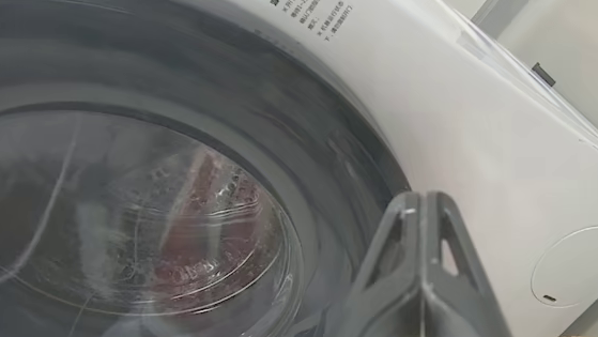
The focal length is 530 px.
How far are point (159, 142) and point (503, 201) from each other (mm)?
About 283 mm.
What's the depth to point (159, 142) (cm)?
About 44.2 cm.
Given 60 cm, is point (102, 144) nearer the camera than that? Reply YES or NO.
YES.
